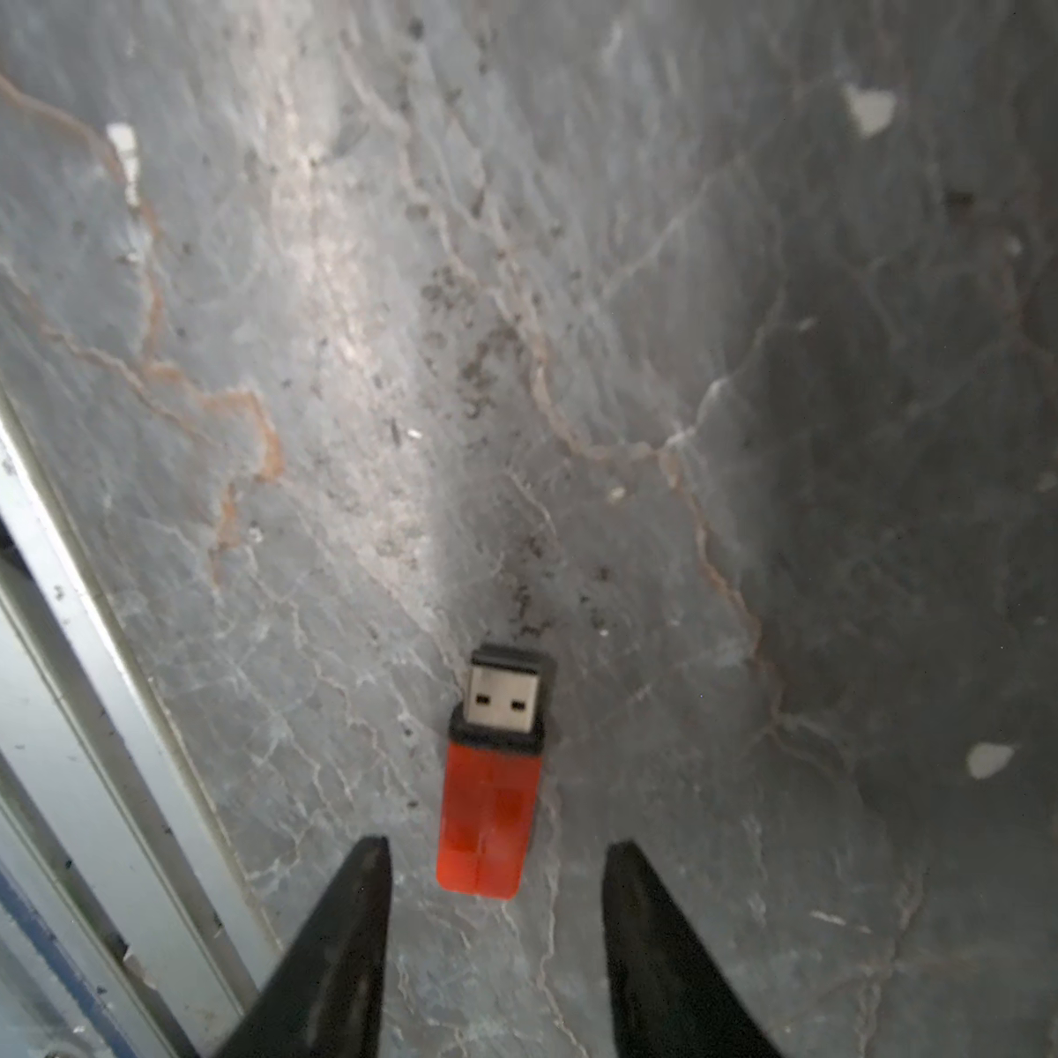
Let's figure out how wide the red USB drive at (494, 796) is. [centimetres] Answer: 1.7
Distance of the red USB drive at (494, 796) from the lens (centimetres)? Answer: 11.0
